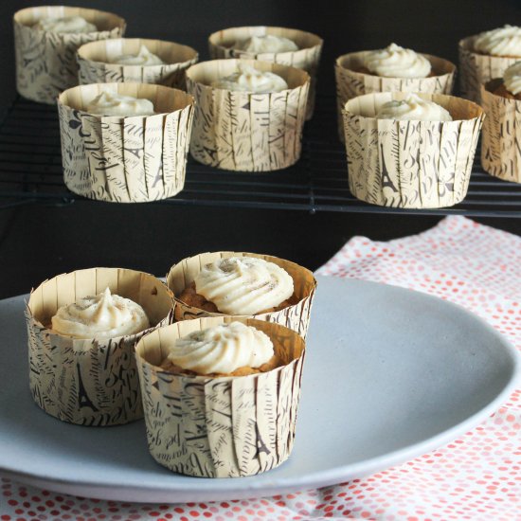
Input: dist the cupcake at (221, 398) to the piped icing swirl at (222, 349)?
Output: 2.4 cm or so.
Input: I'd like the distance from the camera to the cupcake at (221, 398).
Output: Looks like 62.8 cm.
Input: What's the range from the camera to the piped icing swirl at (222, 349)?
Output: Roughly 64.4 cm.
Input: Measure the spot at pixel (243, 368) to the spot at pixel (88, 311), straight line.
Output: 7.9 cm or so.
Input: I need to know if the spot at pixel (243, 368) is closer than 200 cm to the camera. Yes or no?
Output: Yes
Input: The spot at pixel (375, 361) and the spot at pixel (178, 406): which of them is farther from the lens?
Output: I'd go with the spot at pixel (375, 361).
Input: Along the viewing direction, how far away is the spot at pixel (88, 311)?
Output: It's about 68.3 cm away.
